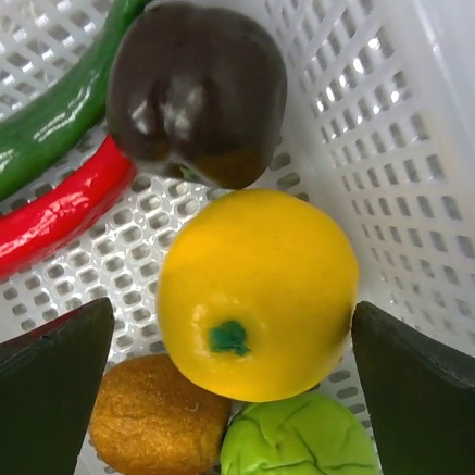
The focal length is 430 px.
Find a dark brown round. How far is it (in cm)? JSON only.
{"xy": [192, 87], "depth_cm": 13.2}
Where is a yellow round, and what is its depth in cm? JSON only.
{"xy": [258, 287], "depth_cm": 13.0}
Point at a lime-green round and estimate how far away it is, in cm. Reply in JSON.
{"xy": [296, 457], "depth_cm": 15.7}
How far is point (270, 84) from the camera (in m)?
0.134
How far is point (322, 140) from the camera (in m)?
0.177
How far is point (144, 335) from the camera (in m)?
0.219
